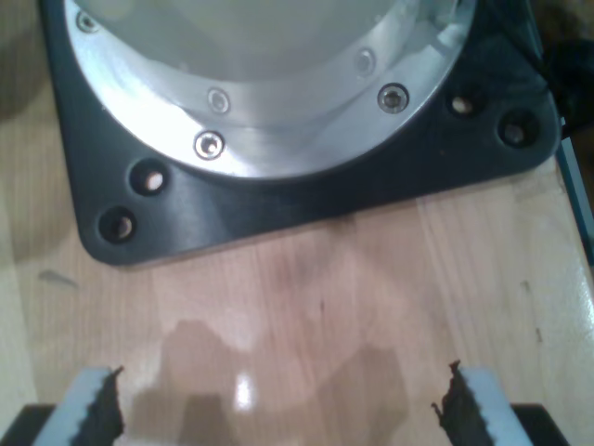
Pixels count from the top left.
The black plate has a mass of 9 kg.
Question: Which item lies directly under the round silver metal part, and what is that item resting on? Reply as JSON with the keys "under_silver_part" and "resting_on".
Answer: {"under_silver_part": "black plate", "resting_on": "wooden surface"}

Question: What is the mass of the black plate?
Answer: The black plate has a mass of 9 kg.

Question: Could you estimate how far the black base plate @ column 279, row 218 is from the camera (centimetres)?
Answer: 17 centimeters.

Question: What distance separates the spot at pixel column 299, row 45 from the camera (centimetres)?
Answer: 12 centimeters.

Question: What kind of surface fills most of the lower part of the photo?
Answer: It is a light-coloured wooden surface with visible grain.

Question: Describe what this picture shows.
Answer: A shiny round metal base is fixed to a black plate with holes in its corners, resting on a wooden surface, with two gripper fingertips visible at the bottom edge.

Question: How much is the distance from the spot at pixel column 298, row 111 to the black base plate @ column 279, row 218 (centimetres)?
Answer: 3 centimeters.

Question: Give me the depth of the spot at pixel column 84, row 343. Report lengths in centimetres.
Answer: 18 centimeters.

